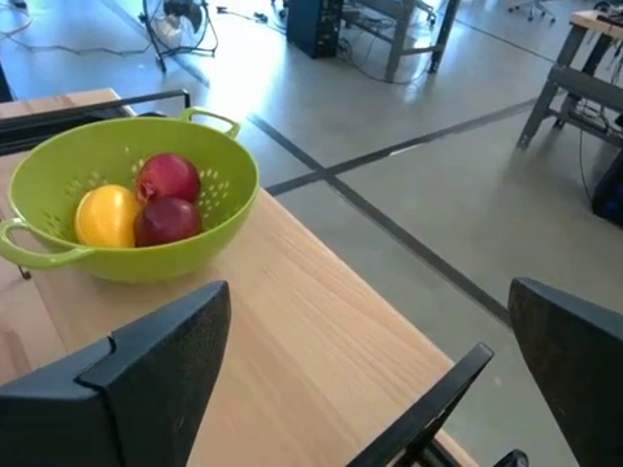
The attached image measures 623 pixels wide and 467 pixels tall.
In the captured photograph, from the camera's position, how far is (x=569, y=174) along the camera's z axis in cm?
255.5

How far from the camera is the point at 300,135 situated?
8.376ft

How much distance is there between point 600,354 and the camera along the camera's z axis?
7.6cm

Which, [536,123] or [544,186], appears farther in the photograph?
[536,123]

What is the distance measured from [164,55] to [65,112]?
2799mm

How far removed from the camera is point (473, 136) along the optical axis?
2785mm

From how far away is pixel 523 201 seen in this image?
2.282 meters

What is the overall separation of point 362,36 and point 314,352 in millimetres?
3741

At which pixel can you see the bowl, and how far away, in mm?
[44, 195], 291 mm

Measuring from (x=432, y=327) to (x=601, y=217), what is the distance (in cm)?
139.8

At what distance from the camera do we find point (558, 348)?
8.8 cm

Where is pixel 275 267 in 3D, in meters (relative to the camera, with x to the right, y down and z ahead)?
(-0.027, 0.027, 0.335)

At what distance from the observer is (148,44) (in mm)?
3303

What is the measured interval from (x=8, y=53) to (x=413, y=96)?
9.146 feet

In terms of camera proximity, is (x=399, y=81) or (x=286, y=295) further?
(x=399, y=81)

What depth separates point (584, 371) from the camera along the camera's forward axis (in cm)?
8.1

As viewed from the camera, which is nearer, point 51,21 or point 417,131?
point 417,131

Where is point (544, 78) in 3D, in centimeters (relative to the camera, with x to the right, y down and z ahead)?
(220.1, -146.5, 381.5)
